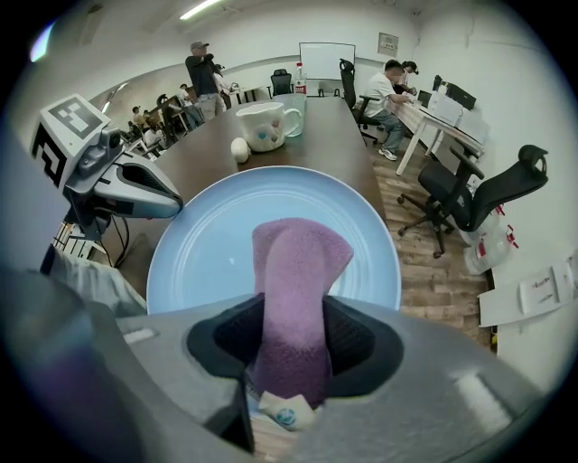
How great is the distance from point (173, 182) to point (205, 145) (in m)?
0.185

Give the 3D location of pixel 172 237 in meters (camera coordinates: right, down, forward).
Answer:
(-0.147, 0.010, 0.138)

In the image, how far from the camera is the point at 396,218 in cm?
107.5

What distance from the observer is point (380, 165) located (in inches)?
58.84

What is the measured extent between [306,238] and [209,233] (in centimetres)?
12.8

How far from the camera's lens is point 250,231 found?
159 millimetres

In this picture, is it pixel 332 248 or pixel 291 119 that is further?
pixel 291 119

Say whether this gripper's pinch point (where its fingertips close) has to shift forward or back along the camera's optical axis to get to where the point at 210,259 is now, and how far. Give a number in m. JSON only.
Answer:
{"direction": "forward", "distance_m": 0.035}

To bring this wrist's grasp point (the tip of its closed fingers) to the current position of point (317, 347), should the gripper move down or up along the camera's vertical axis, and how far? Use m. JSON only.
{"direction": "down", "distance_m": 0.018}

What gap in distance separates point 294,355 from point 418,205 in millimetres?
1547

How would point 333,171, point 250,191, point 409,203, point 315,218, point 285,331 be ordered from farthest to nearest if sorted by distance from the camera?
point 409,203, point 333,171, point 250,191, point 315,218, point 285,331

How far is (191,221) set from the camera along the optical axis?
157mm

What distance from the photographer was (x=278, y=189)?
18.1 cm

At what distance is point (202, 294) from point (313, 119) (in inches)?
21.03

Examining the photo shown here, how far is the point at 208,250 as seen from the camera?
0.483ft

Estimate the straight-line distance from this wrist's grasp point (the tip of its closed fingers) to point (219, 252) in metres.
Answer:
0.090

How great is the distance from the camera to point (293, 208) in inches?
6.64

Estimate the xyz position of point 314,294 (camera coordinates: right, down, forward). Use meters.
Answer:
(0.015, 0.042, 0.084)

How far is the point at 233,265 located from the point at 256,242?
0.049 meters

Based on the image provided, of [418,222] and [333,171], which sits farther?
[418,222]

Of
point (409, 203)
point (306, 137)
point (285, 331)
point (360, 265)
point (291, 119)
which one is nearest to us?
point (285, 331)

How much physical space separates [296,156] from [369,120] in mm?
2033

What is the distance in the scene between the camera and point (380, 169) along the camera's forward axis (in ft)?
4.771

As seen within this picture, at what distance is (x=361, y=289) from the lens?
0.106m

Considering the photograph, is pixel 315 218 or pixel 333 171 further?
pixel 333 171

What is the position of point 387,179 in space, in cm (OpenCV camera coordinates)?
(111.7, -58.3, 135.5)

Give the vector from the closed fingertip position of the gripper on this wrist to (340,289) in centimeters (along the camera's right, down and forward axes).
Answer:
(5.1, 0.1, 0.6)
